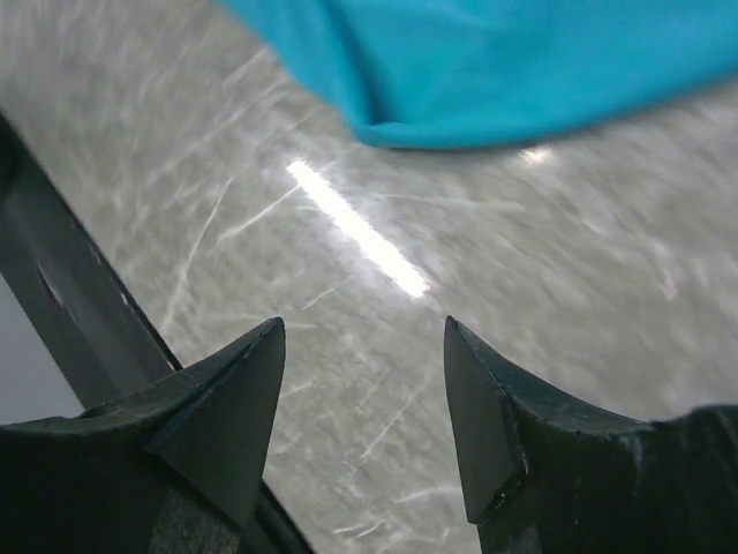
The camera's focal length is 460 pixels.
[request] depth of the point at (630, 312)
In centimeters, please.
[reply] 22.9
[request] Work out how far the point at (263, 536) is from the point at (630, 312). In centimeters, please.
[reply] 28.9
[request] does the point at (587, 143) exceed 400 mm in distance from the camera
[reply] No
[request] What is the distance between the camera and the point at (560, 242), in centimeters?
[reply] 24.3
